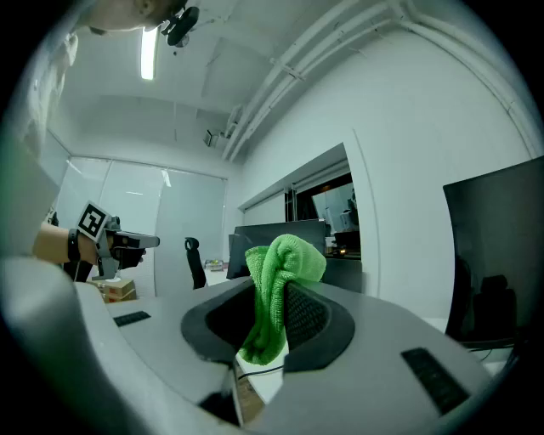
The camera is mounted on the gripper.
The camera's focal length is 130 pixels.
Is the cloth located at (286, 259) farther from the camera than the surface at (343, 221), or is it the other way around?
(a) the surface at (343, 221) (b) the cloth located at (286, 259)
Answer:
(a) the surface at (343, 221)
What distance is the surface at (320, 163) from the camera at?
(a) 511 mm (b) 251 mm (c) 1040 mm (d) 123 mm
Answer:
(c) 1040 mm
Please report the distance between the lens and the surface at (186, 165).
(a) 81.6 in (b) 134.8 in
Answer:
(a) 81.6 in
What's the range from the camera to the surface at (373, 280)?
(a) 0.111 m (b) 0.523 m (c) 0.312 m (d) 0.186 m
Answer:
(b) 0.523 m
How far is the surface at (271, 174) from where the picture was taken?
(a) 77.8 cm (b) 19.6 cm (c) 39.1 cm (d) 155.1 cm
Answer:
(d) 155.1 cm
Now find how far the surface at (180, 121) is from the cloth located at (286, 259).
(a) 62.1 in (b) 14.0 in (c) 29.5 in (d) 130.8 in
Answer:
(d) 130.8 in
